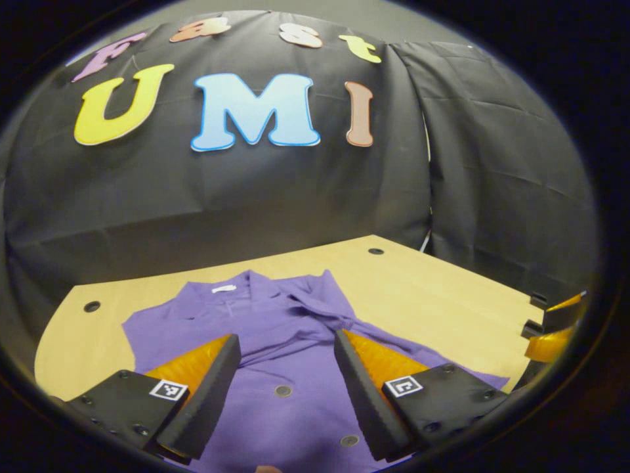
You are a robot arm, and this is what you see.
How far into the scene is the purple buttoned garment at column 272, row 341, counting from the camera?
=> 26.0 centimeters
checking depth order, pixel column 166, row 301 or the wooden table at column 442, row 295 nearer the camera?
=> pixel column 166, row 301
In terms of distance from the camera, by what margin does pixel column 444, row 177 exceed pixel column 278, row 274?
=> 17.1 centimeters
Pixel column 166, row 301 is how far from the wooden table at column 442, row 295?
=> 68.3 centimeters
